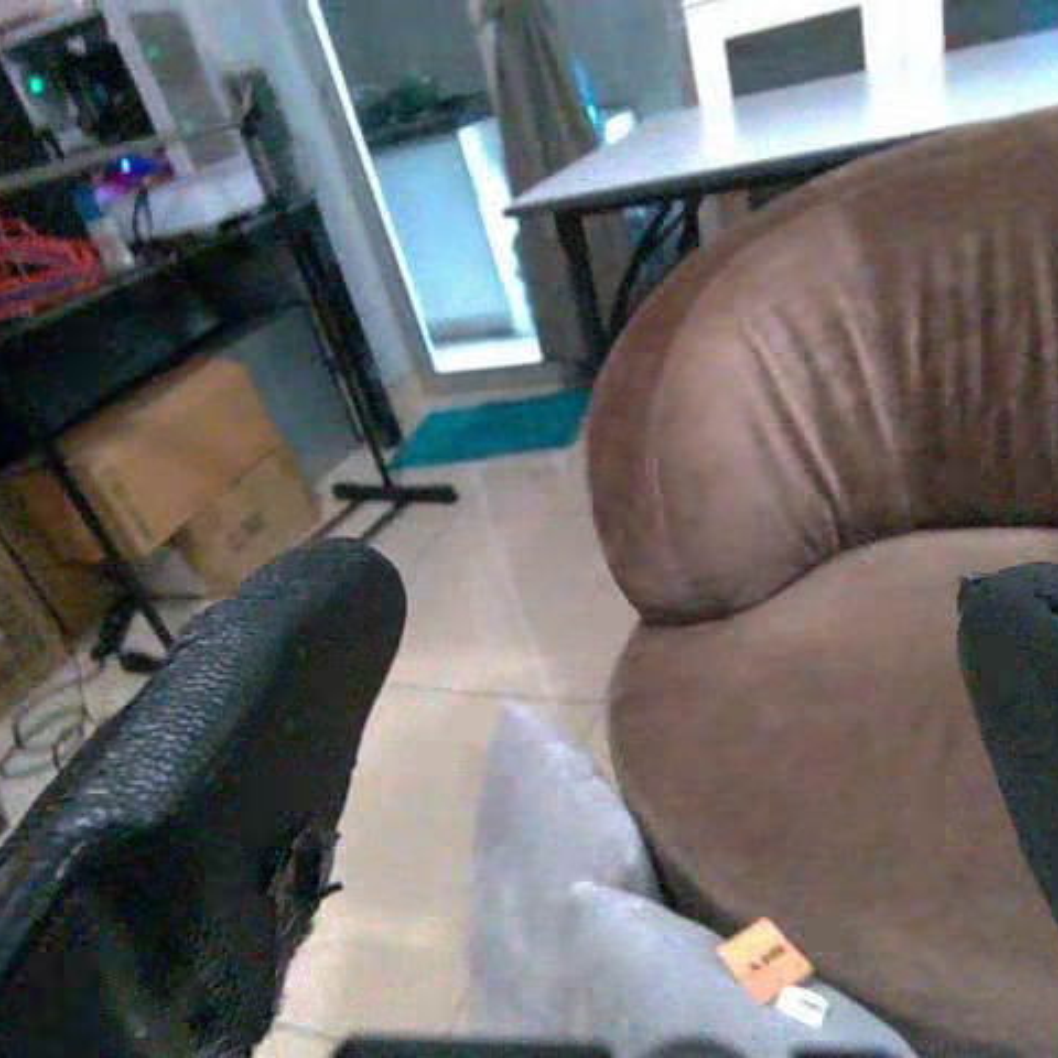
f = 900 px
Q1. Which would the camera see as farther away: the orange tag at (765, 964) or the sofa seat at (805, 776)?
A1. the sofa seat

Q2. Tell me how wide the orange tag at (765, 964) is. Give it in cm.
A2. 4.1 cm

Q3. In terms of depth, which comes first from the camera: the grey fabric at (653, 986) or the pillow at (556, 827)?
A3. the grey fabric

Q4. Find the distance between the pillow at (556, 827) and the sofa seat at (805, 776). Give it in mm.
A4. 207 mm

